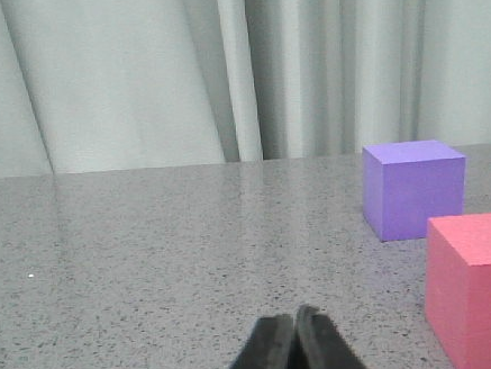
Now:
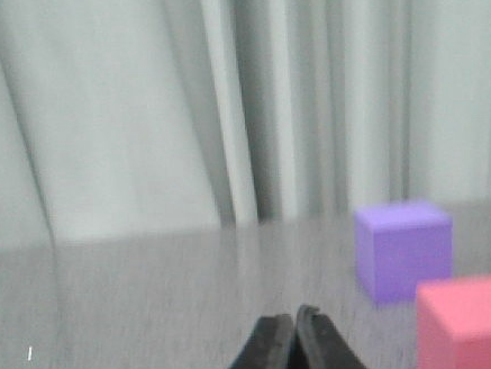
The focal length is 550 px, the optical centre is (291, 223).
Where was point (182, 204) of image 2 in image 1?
[185, 137]
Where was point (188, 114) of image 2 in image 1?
[192, 41]
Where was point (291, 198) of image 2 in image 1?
[297, 135]
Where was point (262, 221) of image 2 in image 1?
[267, 157]
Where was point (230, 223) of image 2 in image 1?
[235, 158]
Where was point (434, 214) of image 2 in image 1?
[447, 148]
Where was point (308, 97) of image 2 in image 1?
[319, 28]
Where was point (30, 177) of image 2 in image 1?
[29, 103]
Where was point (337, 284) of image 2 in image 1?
[344, 219]
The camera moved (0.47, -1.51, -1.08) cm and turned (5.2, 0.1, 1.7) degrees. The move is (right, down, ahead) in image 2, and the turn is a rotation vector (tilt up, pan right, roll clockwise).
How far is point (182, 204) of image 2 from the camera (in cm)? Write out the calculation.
Match in image 1: (185, 137)
Lens distortion: small
With the camera's turn undone = (185, 137) rotated by (-5.2, -0.1, -1.7) degrees = (183, 191)
Parallax in y = 191 - 204 = -13 px
Pixels from centre = 191 - 223 = -32 px
Depth = (focal length * move down - pixels from centre * move ahead) / parallax = (550 * (-1.51) - (-32) * (-1.08)) / (-13) = (-830.5 - 34.56) / (-13) = -865.06 / (-13) = 66.5 cm
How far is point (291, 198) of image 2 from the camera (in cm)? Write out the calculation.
Match in image 1: (297, 135)
Lens distortion: small
With the camera's turn undone = (297, 135) rotated by (-5.2, -0.1, -1.7) degrees = (294, 185)
Parallax in y = 185 - 198 = -13 px
Pixels from centre = 185 - 223 = -38 px
Depth = (focal length * move down - pixels from centre * move ahead) / parallax = (550 * (-1.51) - (-38) * (-1.08)) / (-13) = (-830.5 - 41.04) / (-13) = -871.54 / (-13) = 67.0 cm
